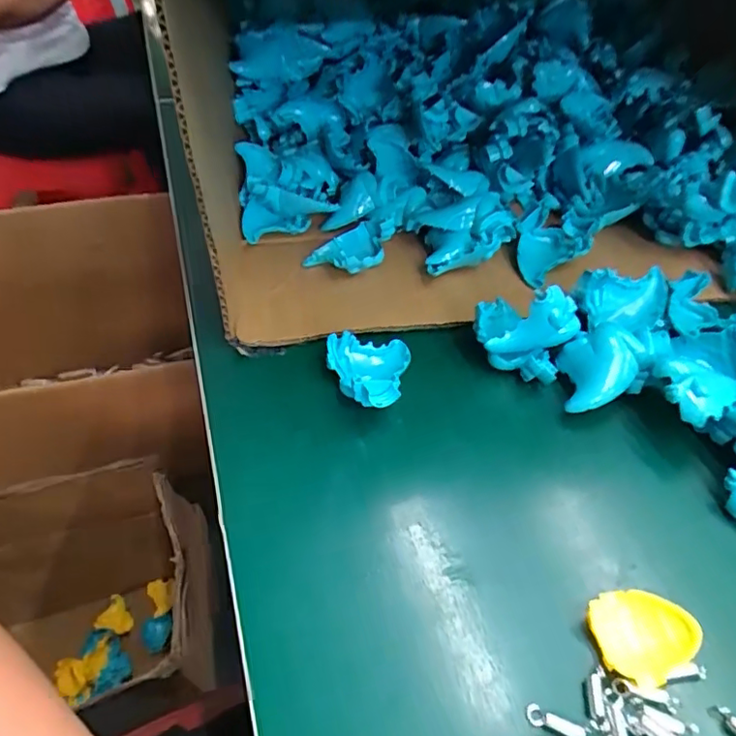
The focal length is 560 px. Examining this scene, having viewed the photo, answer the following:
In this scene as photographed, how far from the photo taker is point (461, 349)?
39.6cm

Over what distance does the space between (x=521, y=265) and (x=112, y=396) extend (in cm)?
57.4

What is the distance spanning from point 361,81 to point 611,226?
28.4 cm

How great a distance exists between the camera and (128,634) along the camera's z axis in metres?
0.89

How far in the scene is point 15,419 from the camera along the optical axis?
75.9 cm

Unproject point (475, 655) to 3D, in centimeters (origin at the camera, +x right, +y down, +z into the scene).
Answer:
(5.0, 13.4, 26.1)

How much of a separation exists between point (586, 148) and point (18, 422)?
768mm

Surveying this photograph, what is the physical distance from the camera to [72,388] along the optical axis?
0.74 metres

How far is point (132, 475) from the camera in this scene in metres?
0.72

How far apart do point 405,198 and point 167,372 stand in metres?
0.42

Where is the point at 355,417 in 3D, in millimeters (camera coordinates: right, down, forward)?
(-9, 36, 404)

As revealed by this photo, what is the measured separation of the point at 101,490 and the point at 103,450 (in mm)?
117

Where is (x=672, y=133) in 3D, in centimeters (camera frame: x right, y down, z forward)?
(25.7, -19.8, 47.4)

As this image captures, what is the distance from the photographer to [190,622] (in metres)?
0.61

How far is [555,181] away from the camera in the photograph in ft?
1.71

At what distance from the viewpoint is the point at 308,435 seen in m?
0.42

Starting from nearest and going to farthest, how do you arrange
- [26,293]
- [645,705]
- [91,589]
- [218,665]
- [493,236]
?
1. [645,705]
2. [493,236]
3. [218,665]
4. [91,589]
5. [26,293]

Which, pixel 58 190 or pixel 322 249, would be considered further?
pixel 58 190

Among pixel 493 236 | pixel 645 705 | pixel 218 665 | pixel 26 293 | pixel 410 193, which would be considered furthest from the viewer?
pixel 26 293

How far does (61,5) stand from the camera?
0.98 meters

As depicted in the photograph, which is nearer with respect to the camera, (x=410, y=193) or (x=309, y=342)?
(x=309, y=342)

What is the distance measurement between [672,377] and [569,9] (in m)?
0.44
